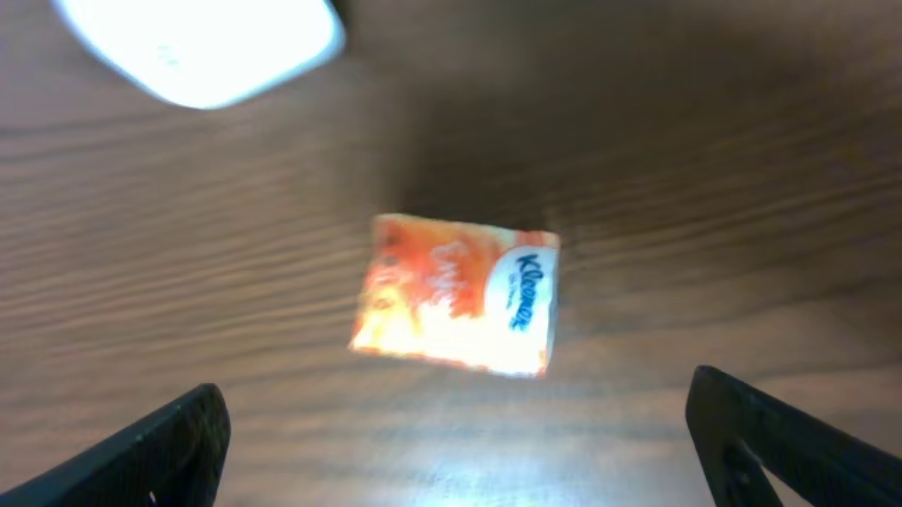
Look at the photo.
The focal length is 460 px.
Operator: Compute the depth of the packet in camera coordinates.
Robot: Approximately 160 mm.
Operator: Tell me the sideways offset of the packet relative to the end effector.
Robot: Right by 4 mm.
